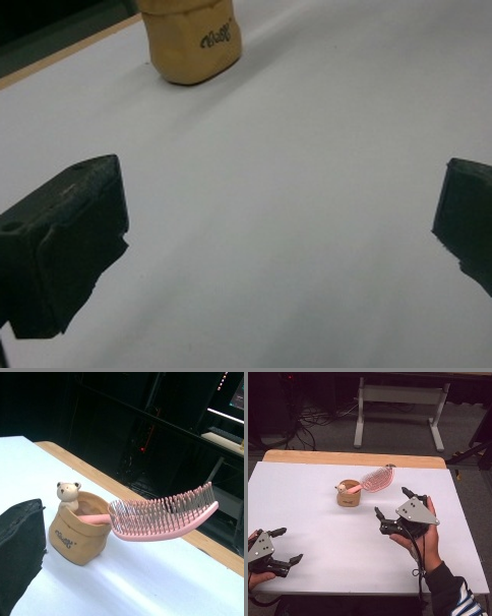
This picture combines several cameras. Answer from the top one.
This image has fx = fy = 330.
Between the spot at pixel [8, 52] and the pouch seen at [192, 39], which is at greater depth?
spot at pixel [8, 52]

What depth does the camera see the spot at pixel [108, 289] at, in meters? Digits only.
0.163

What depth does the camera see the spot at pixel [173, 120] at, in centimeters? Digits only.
26.1

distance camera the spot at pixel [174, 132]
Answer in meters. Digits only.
0.249

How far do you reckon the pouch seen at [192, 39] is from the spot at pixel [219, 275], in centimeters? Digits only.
19.5

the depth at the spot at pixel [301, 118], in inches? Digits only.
9.2

